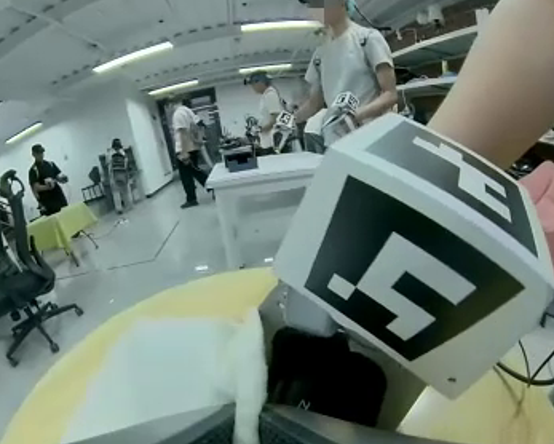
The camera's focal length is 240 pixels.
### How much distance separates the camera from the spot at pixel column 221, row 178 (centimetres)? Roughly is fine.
103 centimetres

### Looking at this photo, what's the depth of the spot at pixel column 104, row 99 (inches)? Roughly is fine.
180 inches

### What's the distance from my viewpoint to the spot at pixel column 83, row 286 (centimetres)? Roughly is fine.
187 centimetres

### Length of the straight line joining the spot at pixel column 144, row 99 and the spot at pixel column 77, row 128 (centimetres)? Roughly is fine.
177 centimetres

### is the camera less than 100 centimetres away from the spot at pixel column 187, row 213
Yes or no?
No

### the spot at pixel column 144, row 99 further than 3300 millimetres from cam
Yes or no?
Yes

